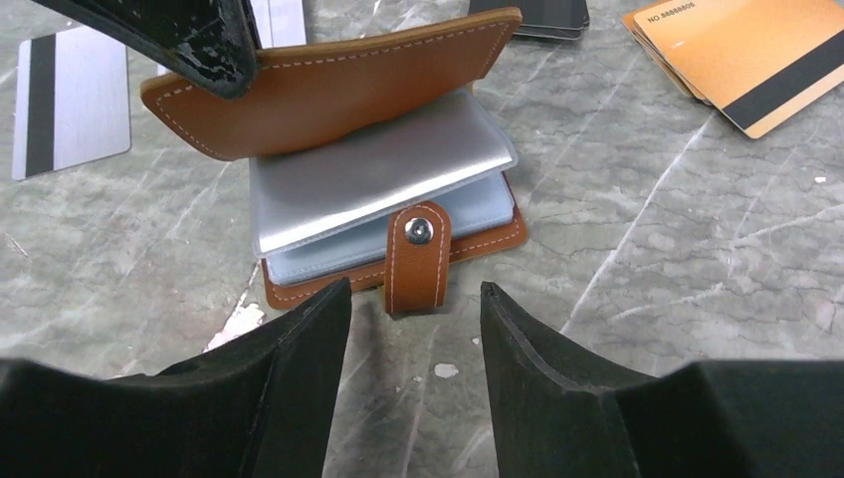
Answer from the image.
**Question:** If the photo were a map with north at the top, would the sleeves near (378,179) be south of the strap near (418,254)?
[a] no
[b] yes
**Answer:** [a]

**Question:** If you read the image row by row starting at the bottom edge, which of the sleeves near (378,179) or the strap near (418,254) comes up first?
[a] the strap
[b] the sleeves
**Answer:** [a]

